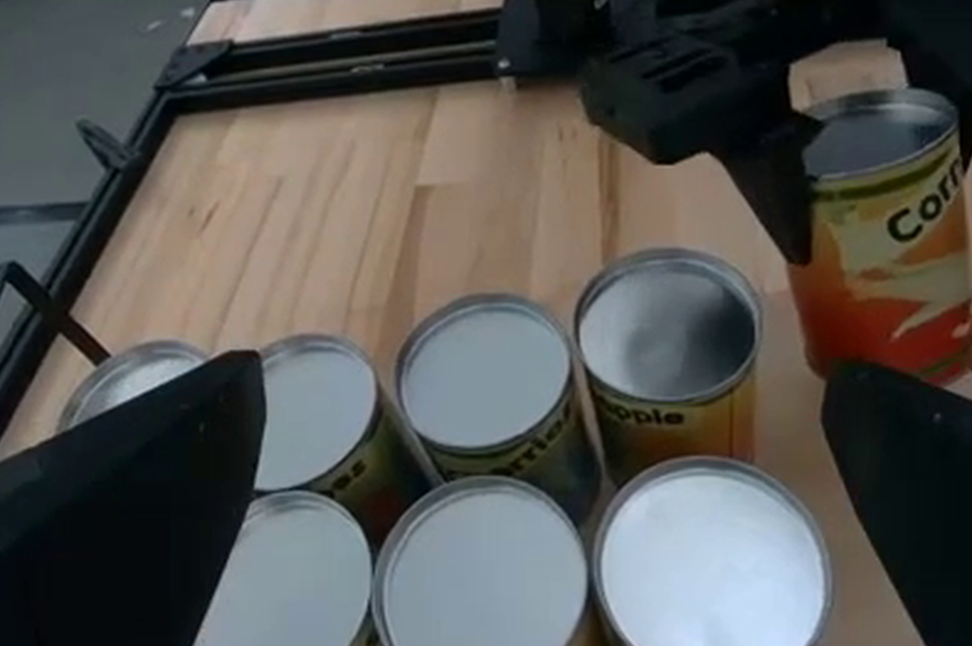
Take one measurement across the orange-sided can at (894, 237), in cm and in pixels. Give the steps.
True size ≈ 5.9 cm
Edges: (811, 247), (968, 229)
Size in the image = sqrt((968 - 811)^2 + (247 - 229)^2) = 158 px
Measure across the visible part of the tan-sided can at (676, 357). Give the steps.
True size ≈ 6.1 cm
Edges: (588, 375), (758, 342)
Size in the image = sqrt((758 - 588)^2 + (375 - 342)^2) = 173 px
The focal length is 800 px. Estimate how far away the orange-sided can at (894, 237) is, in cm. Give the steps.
Depth = focal length * true size / size in the image = 800 * 5.9 / 158 = 29.9 cm
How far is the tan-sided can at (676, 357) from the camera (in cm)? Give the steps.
Depth = focal length * true size / size in the image = 800 * 6.1 / 173 = 28.2 cm
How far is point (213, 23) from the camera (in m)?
0.831
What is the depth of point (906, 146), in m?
0.287
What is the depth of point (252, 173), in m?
0.646
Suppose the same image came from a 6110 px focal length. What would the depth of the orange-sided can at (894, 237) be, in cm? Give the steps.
Depth = focal length * true size / size in the image = 6110 * 5.9 / 158 = 228.2 cm
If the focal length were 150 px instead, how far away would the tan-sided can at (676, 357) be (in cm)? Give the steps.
Depth = focal length * true size / size in the image = 150 * 6.1 / 173 = 5.3 cm
